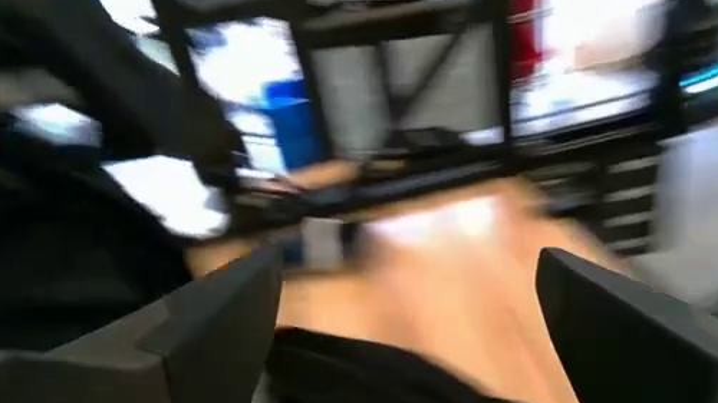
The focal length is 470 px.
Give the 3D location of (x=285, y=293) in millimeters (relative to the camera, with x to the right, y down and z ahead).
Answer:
(-80, 100, 511)

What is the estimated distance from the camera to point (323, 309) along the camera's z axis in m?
0.474

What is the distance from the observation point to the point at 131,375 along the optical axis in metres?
0.050

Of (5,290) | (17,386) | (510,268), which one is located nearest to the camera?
(17,386)

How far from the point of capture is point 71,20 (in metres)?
0.180

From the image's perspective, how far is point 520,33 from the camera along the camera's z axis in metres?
0.566

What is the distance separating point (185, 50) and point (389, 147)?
1.004 feet

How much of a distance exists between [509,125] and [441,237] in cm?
19.3

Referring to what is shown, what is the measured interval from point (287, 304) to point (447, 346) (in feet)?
0.596

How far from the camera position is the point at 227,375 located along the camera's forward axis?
7.5 centimetres

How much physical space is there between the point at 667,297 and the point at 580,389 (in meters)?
0.025

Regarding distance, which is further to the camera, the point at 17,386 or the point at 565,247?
the point at 565,247

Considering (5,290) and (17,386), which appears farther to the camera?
(5,290)

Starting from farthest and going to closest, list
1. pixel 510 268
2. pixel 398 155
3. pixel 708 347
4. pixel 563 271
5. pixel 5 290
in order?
1. pixel 398 155
2. pixel 510 268
3. pixel 5 290
4. pixel 563 271
5. pixel 708 347

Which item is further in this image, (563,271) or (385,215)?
(385,215)

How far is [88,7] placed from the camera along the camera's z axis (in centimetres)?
18.9

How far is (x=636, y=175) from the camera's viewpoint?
0.642m

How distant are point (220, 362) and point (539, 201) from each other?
1.820 ft

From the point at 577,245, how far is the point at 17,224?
0.464 meters

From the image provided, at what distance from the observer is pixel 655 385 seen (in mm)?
68

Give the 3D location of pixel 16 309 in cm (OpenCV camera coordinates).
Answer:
(-11.7, 3.7, 16.2)

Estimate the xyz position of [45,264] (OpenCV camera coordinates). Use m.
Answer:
(-0.112, 0.023, 0.168)

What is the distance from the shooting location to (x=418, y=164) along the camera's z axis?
2.164 feet
